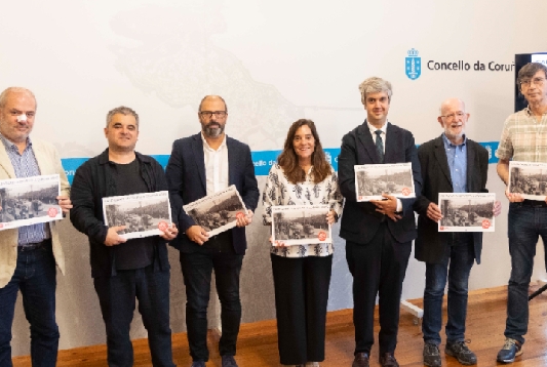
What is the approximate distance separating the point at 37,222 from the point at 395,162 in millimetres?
1924

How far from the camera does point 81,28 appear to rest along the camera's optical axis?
11.4ft

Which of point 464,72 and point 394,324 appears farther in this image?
point 464,72

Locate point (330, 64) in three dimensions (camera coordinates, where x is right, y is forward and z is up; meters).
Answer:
(0.43, 4.11, 0.90)

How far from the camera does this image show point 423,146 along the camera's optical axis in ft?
11.0

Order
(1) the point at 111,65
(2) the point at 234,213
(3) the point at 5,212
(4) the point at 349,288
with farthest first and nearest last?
(4) the point at 349,288, (1) the point at 111,65, (2) the point at 234,213, (3) the point at 5,212

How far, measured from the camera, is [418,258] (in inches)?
133

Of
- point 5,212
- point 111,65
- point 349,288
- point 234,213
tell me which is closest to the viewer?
point 5,212

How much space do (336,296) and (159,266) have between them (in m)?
1.90

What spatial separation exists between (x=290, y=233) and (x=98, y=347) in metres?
1.73

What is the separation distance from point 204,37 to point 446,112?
169cm

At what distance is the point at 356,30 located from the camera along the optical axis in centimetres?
417

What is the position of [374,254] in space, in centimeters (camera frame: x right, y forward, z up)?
(57, 309, -40)

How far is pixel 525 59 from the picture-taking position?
441 centimetres

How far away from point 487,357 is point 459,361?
23cm

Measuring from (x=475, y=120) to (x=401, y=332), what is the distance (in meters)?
1.91

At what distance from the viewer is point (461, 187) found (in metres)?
3.30

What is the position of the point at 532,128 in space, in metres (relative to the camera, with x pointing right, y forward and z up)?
(1.51, 3.22, 0.32)

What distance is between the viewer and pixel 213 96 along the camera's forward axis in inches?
120

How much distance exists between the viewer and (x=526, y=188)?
3151 millimetres

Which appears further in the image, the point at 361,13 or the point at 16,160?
the point at 361,13

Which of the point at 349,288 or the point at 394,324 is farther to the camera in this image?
the point at 349,288

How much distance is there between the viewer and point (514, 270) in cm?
335
